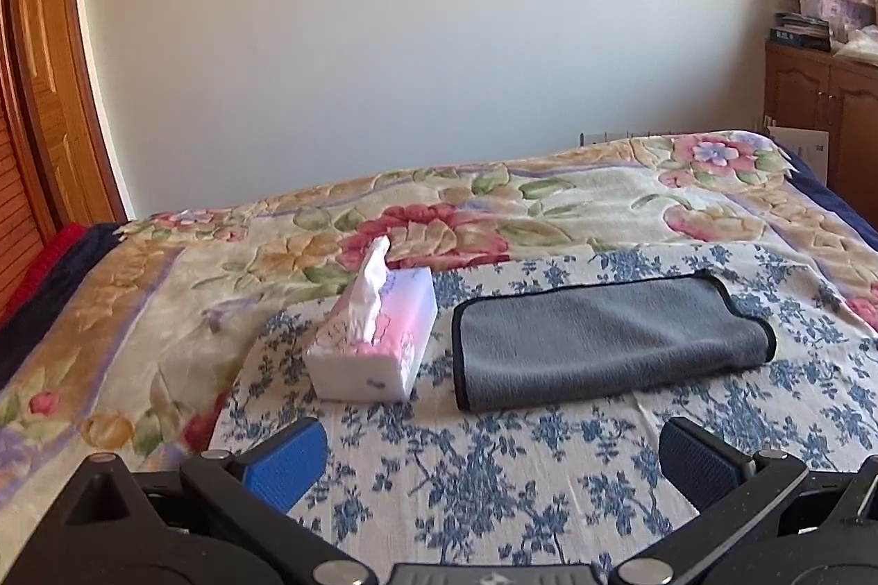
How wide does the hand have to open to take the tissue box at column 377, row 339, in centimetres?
9.8 cm wide.

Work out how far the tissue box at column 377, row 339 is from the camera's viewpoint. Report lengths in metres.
Close to 0.431 m.

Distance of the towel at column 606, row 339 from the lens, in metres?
Roughly 0.478 m.

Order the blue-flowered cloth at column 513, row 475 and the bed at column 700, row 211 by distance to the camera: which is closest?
The blue-flowered cloth.

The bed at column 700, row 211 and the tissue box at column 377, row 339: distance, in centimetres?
~58.6 cm

